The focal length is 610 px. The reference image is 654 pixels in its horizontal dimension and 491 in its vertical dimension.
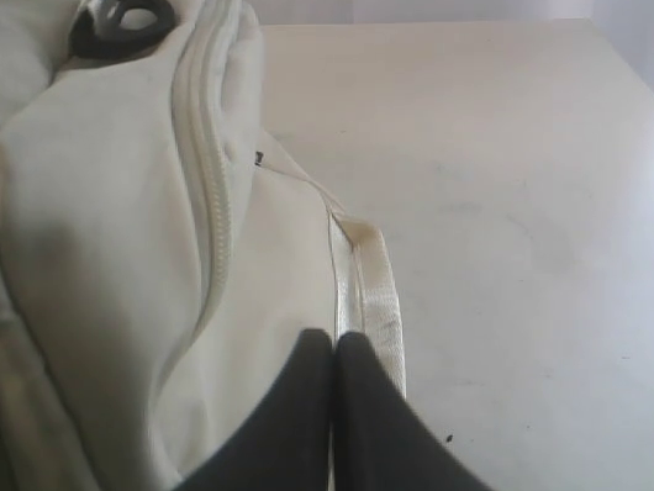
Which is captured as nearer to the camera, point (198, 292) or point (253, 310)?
point (198, 292)

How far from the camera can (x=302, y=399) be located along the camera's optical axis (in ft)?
0.295

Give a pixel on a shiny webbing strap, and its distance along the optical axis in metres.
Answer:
(367,296), 0.298 metres

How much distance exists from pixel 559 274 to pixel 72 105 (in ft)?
0.949

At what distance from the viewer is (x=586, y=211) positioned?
39.6 centimetres

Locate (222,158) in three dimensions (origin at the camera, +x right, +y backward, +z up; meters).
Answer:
(-0.025, -0.147, 0.021)

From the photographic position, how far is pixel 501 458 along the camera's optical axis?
0.874 ft

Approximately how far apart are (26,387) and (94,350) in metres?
0.013

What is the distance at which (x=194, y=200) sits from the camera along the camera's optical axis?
140mm

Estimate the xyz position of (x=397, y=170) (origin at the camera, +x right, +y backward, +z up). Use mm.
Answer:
(52, -441, 55)

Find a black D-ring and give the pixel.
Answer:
(124, 17)

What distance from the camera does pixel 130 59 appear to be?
186 millimetres

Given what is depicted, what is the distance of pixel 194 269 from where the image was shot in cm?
13.6

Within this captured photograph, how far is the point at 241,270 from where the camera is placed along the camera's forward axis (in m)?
0.308

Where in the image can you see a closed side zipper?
[214, 167]

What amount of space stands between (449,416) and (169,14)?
206mm

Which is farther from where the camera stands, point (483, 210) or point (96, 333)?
point (483, 210)

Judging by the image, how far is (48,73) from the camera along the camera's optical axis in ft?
0.584

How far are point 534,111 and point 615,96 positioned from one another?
0.255ft

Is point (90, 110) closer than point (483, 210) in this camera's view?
Yes
